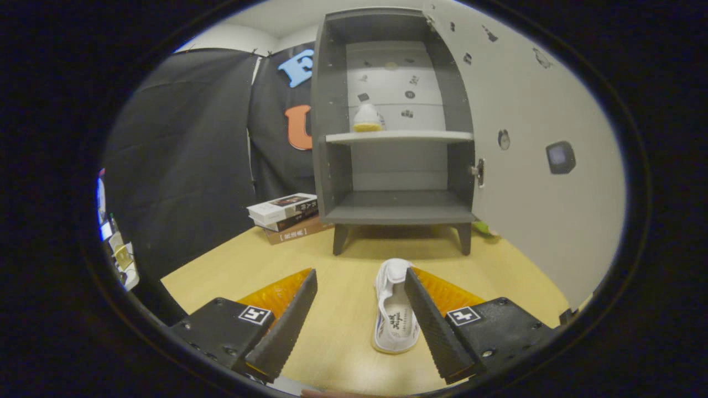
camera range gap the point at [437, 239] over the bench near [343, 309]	227 millimetres
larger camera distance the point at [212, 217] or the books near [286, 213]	the point at [212, 217]
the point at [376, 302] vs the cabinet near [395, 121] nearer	the point at [376, 302]
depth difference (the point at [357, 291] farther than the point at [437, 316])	230 millimetres
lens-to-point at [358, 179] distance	646 millimetres
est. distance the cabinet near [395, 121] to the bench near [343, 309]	643 millimetres
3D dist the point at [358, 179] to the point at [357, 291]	449 millimetres
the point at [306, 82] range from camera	757 millimetres
